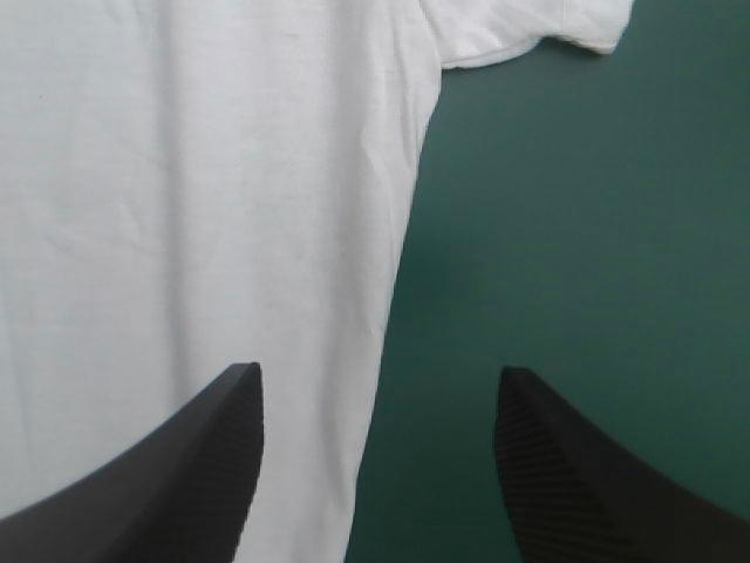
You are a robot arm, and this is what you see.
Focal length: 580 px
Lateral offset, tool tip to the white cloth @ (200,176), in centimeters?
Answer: 6.3cm left
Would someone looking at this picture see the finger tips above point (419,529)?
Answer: yes
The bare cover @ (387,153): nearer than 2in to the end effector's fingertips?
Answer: no
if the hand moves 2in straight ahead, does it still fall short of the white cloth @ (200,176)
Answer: yes
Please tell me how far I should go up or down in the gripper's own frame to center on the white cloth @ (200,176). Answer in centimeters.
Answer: 2.6cm up
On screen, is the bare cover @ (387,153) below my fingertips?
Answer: no
